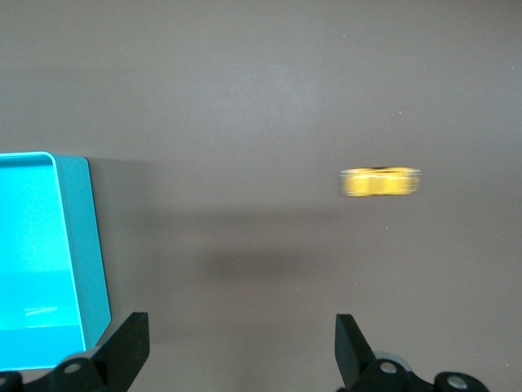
* **the car sideways distance from gripper:** 8.2 inches to the right
* **forward reach from the fingertips to the car:** 14.9 inches
* **Up/down (gripper camera) from the gripper axis to the car:** Up
